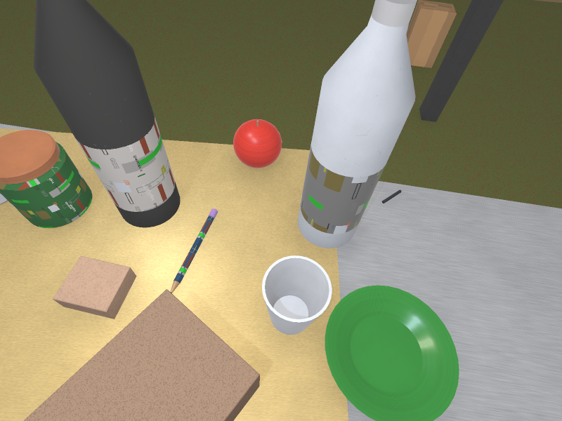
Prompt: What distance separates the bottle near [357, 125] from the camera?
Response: Depth: 0.292 meters.

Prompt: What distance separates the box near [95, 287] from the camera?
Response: Depth: 0.390 meters.

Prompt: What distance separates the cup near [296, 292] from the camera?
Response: Depth: 0.417 meters.

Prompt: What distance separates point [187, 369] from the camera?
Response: Depth: 0.300 meters.

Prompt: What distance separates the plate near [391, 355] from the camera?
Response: Depth: 0.388 meters.

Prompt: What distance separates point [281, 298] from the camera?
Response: Depth: 0.420 meters.

